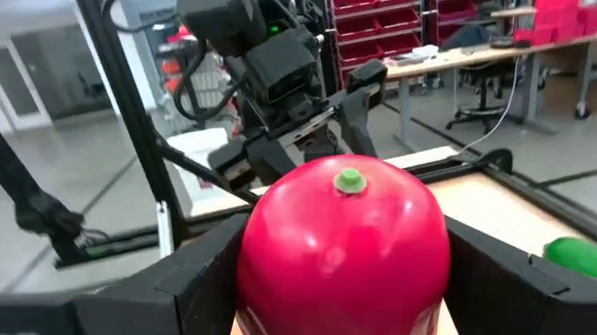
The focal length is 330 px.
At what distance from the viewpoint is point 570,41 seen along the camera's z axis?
2.519 meters

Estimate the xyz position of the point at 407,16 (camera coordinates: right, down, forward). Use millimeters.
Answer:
(1429, -1972, 4300)

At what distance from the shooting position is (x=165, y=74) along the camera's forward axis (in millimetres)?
2501

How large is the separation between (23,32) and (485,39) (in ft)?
19.039

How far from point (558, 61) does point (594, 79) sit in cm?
32.4

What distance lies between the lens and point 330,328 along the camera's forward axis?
70mm

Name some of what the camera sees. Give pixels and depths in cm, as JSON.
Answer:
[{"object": "red apple", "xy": [344, 254], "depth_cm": 7.0}]

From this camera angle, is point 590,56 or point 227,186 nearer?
point 227,186

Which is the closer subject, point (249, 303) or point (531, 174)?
point (249, 303)

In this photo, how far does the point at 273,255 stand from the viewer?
0.075 m

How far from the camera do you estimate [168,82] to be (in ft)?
8.222

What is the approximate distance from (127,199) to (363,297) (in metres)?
3.395

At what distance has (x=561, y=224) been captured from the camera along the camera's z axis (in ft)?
1.874

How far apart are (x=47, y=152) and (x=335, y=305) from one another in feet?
20.642

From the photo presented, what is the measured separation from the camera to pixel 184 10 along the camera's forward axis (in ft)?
0.837

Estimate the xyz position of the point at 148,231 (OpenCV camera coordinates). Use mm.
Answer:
(-354, 150, 780)

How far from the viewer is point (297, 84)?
0.284 meters

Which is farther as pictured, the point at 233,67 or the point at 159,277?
the point at 233,67
